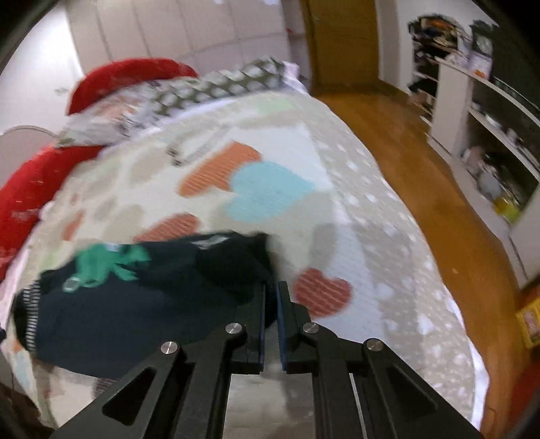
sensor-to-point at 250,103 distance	416mm
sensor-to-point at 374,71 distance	1876mm
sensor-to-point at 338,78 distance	2008mm
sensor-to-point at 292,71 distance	837mm
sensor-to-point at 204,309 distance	140mm
